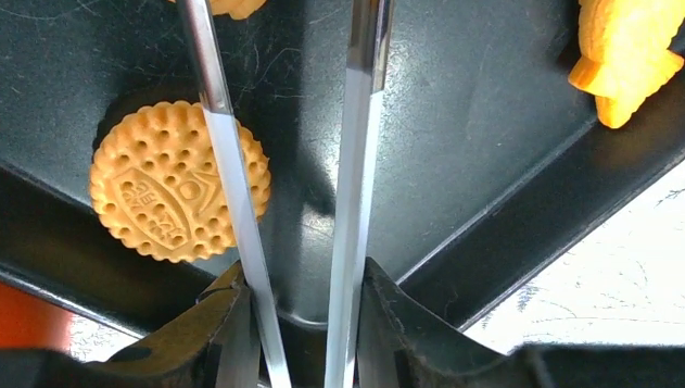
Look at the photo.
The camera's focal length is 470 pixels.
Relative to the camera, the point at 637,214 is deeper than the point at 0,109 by 10 cm.
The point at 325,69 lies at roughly 13 cm from the camera.
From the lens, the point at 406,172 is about 16 cm away.
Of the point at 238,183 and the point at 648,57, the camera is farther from the point at 648,57.
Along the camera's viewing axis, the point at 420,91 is 14 cm out.
